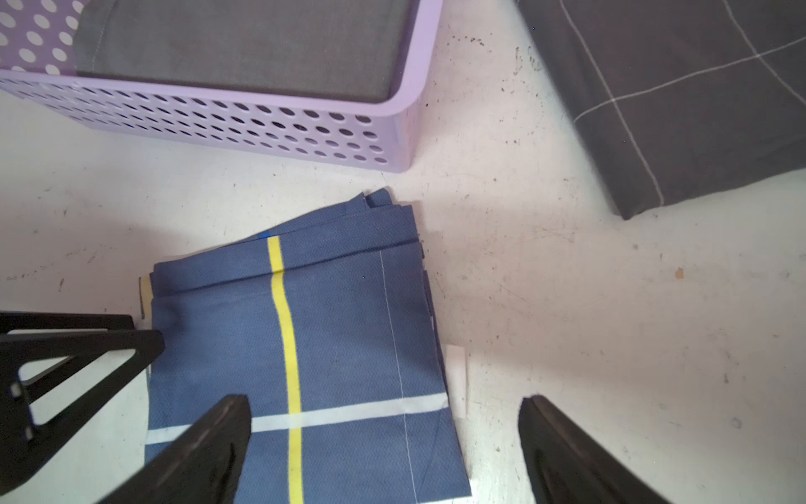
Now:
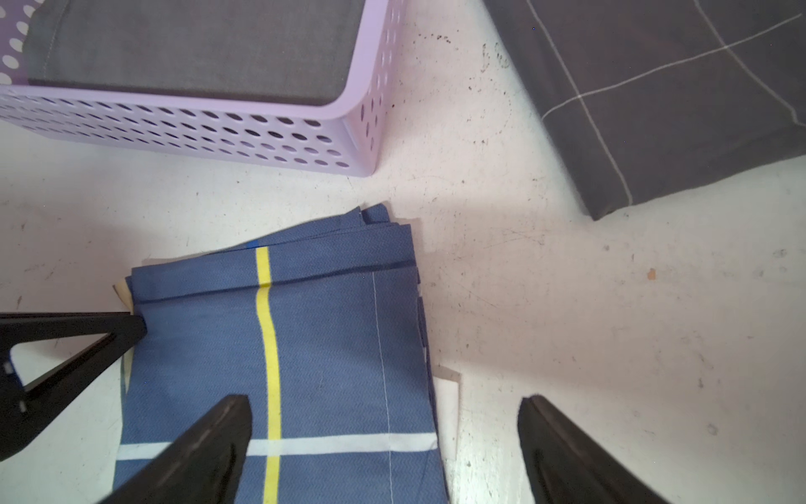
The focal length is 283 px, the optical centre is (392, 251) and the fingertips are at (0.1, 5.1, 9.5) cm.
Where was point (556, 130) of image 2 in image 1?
[588, 132]
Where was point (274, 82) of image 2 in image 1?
[317, 79]
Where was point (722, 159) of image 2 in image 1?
[753, 163]
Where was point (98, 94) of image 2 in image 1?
[147, 86]
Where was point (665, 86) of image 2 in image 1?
[698, 92]
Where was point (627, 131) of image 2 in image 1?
[659, 135]
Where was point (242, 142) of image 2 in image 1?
[287, 136]
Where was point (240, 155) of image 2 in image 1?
[280, 149]
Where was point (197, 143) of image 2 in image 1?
[240, 136]
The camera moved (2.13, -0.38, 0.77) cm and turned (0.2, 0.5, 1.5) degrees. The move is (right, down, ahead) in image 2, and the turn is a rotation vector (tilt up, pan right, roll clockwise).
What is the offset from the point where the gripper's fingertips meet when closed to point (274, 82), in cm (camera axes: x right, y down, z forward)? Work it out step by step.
Match in image 1: (317, 79)
Lens distortion: small
With the camera's turn undone = (317, 79) rotated by (-0.2, -0.5, -1.5) degrees = (310, 82)
Shift in x = 310 - 274 = 36 px
Pixels from centre = 310 - 392 = -82 px
Depth = (focal length · move right - pixels from centre · move ahead) / shift = (283 · 2.13 - (-82) · 0.77) / 36 = (602.79 - (-63.14)) / 36 = 665.93 / 36 = 18.5 cm
Right of the camera ≈ -7.7 cm
Down from the camera ≈ -10.3 cm
From the fingertips = (right, down, depth) - fingertips = (-7.7, -10.3, 18.5) - (0.1, 5.1, 9.5) = (-7.8, -15.4, 9.0) cm
Would the fingertips close on that exact spot? no
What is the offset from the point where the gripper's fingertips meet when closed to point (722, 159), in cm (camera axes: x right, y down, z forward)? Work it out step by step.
Match in image 1: (753, 163)
Lens distortion: small
With the camera's turn undone = (753, 163) rotated by (-0.2, -0.5, -1.5) degrees = (744, 156)
Shift in x = 744 - 722 = 22 px
Pixels from centre = 744 - 392 = 352 px
Depth = (focal length · move right - pixels from centre · move ahead) / shift = (283 · 2.13 - 352 · 0.77) / 22 = (602.79 - 271.04) / 22 = 331.75 / 22 = 15.1 cm
Right of the camera ≈ 17.7 cm
Down from the camera ≈ -4.6 cm
From the fingertips = (right, down, depth) - fingertips = (17.7, -4.6, 15.1) - (0.1, 5.1, 9.5) = (17.6, -9.7, 5.6) cm
Would the fingertips close on that exact spot? no
